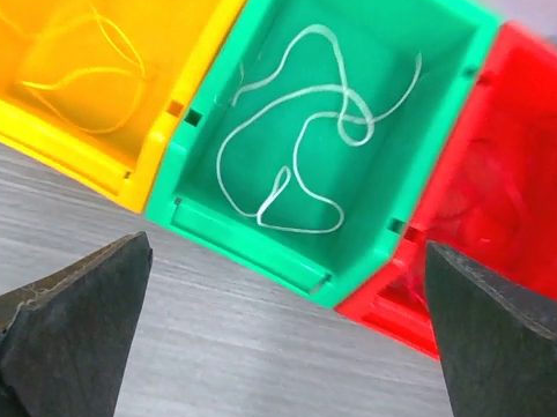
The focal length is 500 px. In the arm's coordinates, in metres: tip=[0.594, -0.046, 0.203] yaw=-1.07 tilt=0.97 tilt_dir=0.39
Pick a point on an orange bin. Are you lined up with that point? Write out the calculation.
Orange bin: pixel (81, 7)
Going straight down, the gripper lands at: (252, 243)
Gap right in the picture: about -0.103 m
Gap up in the picture: about 0.141 m
Picture right, in the arm's axes = (cos(yaw), sin(yaw)) = (cos(-1.07), sin(-1.07)) = (0.480, -0.877)
Picture up, in the arm's axes = (-sin(yaw), cos(yaw)) = (0.877, 0.480)
Move = gap right * picture right + gap up * picture up = -0.103 * (0.480, -0.877) + 0.141 * (0.877, 0.480) = (0.074, 0.158) m
Goal = tip + move = (0.594, -0.046) + (0.074, 0.158) = (0.668, 0.112) m
Distance to move = sqrt(0.074^2 + 0.158^2) = 0.174 m
Lined up (within 0.02 m)? 0.174 >= 0.02, so no
